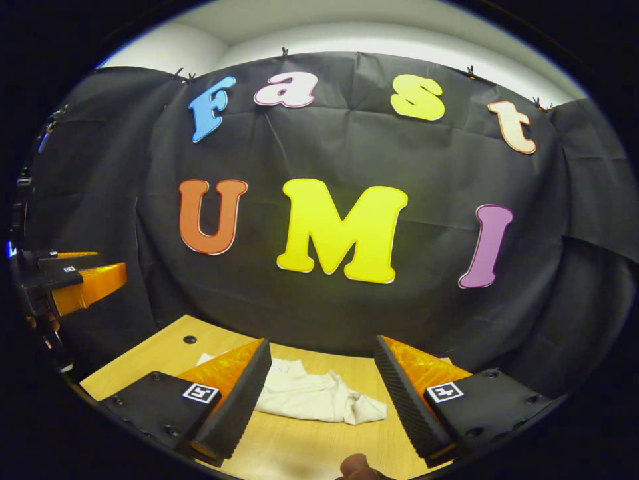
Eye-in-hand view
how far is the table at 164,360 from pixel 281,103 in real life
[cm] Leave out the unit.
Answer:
112
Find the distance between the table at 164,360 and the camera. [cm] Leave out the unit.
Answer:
48
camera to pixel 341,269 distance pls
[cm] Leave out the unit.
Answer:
65
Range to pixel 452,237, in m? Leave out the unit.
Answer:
0.56
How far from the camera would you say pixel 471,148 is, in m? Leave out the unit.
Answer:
0.52
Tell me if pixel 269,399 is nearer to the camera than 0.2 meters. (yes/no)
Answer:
No.
